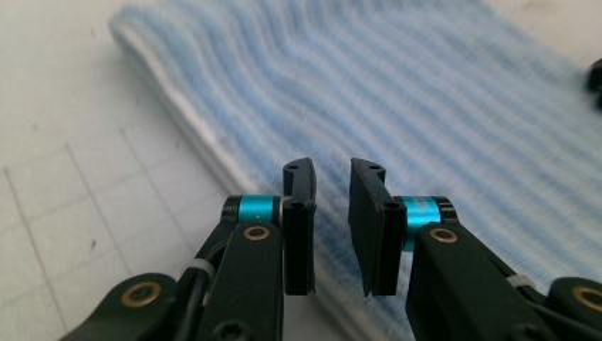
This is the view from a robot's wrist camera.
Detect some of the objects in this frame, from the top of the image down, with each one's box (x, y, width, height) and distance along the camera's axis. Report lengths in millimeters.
- blue striped towel: [111, 0, 491, 340], 182 mm
- black object: [62, 158, 253, 183], 77 mm
- black object: [349, 159, 253, 182], 64 mm

